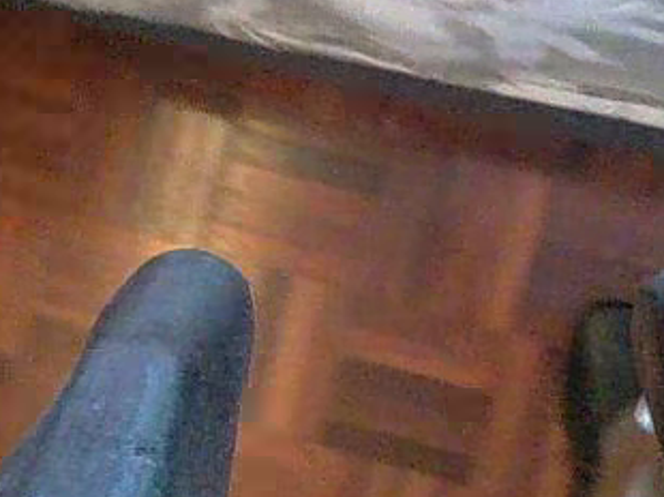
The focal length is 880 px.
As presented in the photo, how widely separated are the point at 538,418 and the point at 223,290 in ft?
2.03

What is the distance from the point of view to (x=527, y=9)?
35.7 centimetres

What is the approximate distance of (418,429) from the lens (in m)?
0.68

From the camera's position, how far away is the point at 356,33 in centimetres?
41.2

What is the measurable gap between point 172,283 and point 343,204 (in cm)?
58.4

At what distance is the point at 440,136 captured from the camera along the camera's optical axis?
2.176 feet

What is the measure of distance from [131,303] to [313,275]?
0.59 m

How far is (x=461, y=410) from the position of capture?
2.214 feet

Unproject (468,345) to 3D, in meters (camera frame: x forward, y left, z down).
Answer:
(0.671, -0.106, 0.077)

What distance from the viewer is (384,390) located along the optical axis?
0.68 m

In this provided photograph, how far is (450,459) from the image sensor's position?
2.224ft

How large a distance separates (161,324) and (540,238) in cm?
60.9

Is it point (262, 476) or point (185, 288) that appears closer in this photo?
point (185, 288)

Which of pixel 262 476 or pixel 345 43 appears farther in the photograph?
pixel 262 476

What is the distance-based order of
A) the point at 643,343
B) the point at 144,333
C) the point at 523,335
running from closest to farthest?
the point at 144,333, the point at 643,343, the point at 523,335

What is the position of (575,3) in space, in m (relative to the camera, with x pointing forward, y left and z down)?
(0.343, -0.098, -0.100)

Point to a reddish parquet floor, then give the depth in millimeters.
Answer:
(335, 294), 675 millimeters

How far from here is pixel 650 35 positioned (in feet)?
1.16
